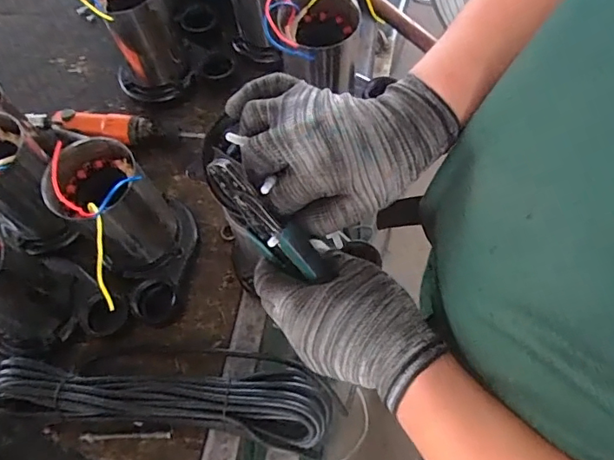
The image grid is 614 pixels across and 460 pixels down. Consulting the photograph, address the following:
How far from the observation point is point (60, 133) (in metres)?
0.69

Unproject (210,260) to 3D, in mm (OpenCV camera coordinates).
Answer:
(-121, 38, 630)

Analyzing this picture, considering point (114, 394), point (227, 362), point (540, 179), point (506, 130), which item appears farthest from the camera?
point (227, 362)

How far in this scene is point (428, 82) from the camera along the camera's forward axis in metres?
0.37

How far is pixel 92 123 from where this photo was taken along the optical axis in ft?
2.28

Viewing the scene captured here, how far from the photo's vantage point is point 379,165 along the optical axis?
0.35 meters

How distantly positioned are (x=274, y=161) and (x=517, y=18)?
196 mm

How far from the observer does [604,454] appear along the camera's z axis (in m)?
0.27

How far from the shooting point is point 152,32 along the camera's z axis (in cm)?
70.1

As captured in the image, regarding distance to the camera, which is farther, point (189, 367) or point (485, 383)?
point (189, 367)

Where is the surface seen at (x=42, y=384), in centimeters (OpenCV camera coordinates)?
(-27.6, 16.2, 52.6)

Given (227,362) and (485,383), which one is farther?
(227,362)

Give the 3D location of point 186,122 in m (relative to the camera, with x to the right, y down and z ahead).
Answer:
(-0.176, -0.156, 0.730)

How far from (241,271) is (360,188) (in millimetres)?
256

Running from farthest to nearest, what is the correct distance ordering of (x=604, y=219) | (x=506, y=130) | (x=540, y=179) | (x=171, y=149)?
1. (x=171, y=149)
2. (x=506, y=130)
3. (x=540, y=179)
4. (x=604, y=219)

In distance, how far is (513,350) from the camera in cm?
29.9

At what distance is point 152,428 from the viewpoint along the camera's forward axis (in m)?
0.55

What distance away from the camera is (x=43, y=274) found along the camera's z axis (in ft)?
1.91

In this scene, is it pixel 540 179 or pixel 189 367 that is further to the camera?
pixel 189 367

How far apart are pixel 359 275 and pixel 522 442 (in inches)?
5.84

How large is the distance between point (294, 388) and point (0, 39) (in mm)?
744

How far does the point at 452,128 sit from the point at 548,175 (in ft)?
0.38

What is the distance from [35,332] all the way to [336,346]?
0.38m
